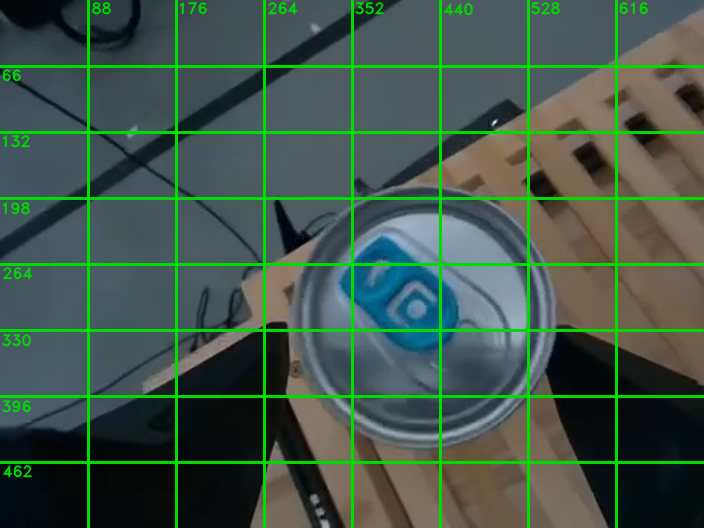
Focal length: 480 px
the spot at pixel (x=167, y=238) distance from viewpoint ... 1.53 m
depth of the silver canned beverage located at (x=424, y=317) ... 0.09 m
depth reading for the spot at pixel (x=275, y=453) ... 0.40 m
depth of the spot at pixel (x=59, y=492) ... 0.04 m
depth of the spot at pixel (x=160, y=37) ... 1.74 m
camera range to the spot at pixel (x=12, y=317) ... 1.64 m
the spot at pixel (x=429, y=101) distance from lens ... 1.37 m
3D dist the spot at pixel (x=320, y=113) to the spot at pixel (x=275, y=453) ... 1.24 m
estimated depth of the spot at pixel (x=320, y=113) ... 1.47 m
